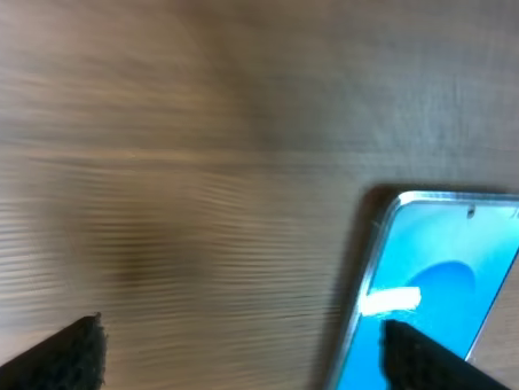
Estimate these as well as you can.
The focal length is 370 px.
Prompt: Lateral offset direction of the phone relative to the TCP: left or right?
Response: right

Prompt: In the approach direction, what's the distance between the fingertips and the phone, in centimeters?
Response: 4.4 centimetres

